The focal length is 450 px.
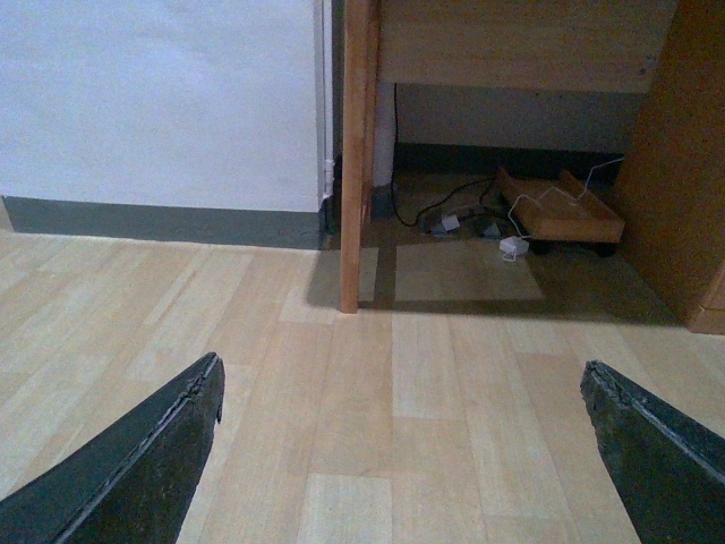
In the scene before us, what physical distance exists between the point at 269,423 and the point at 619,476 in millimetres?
694

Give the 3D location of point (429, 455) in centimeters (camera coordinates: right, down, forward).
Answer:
(10.2, 26.6, 67.9)

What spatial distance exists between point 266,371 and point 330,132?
0.57 m

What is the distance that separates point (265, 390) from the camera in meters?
0.79

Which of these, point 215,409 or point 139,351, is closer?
point 215,409

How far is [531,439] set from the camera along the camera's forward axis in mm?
708

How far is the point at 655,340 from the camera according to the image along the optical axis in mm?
939

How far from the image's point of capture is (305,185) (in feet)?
3.54

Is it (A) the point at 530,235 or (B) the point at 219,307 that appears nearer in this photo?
(B) the point at 219,307

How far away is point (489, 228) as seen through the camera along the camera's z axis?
1359mm

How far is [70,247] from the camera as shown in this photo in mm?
1207

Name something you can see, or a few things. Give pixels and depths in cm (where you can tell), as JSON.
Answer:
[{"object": "desk leg", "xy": [358, 160], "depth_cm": 80.0}, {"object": "wheeled wooden tray", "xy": [557, 210]}]

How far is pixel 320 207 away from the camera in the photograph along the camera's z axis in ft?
3.68

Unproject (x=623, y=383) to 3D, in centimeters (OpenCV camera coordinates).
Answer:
(5.1, 2.1, 8.8)

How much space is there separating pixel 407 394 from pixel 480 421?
0.13m

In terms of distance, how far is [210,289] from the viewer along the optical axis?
41.46 inches

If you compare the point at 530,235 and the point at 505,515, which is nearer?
the point at 505,515

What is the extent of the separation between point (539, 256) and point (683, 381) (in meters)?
0.49
